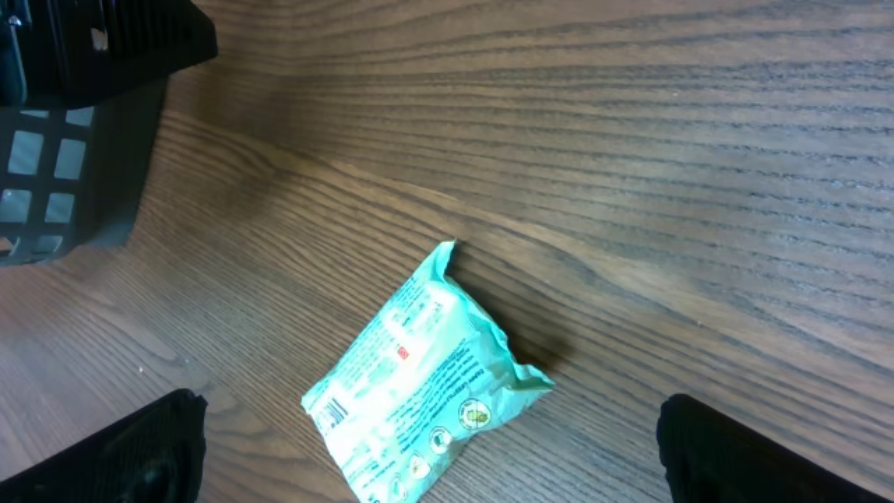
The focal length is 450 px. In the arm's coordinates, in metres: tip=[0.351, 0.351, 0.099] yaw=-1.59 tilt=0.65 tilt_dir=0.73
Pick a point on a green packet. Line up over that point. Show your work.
Green packet: at (426, 384)
Where the gripper would land: (561, 341)
Offset right in the picture: about -0.046 m
Offset up in the picture: about -0.015 m
Picture right, in the arm's axes = (cos(yaw), sin(yaw)) = (cos(-1.59), sin(-1.59)) = (-0.019, -1.000)
Picture up, in the arm's axes = (-sin(yaw), cos(yaw)) = (1.000, -0.019)
Move = offset right * picture right + offset up * picture up = -0.046 * (-0.019, -1.000) + (-0.015) * (1.000, -0.019) = (-0.014, 0.046) m
Target = tip + move = (0.351, 0.351) + (-0.014, 0.046) = (0.337, 0.397) m
Distance to move = sqrt((-0.014)^2 + 0.046^2) = 0.048 m
Already lined up (within 0.02 m)? 0.048 >= 0.02, so no
